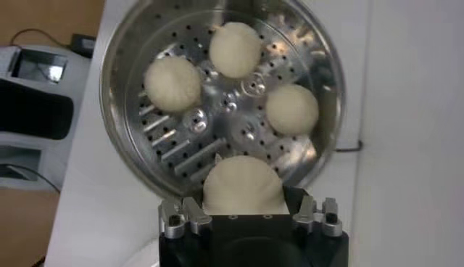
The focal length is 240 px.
Question: Grasp planning: width of the round cream-white dough bun at (235, 42)?
Answer: ~3 inches.

Question: how far away is the round cream-white dough bun at (235, 42) from the camera in this shot
Answer: ~12 inches.

